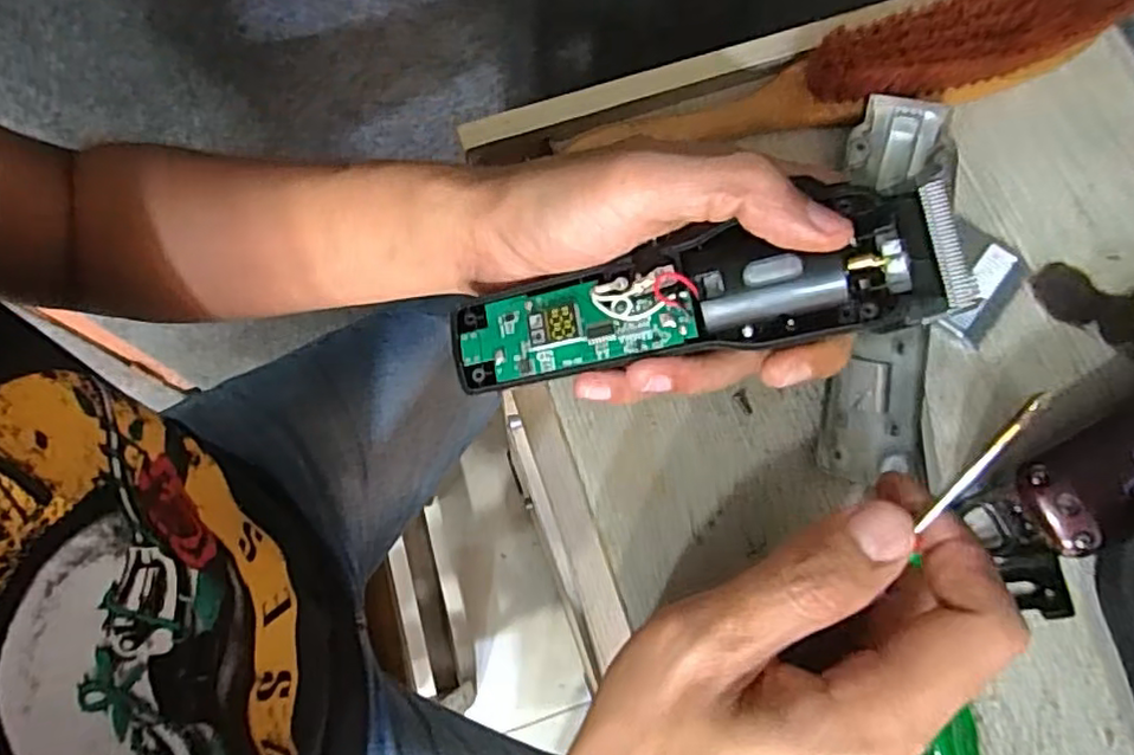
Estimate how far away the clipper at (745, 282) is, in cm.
24.7
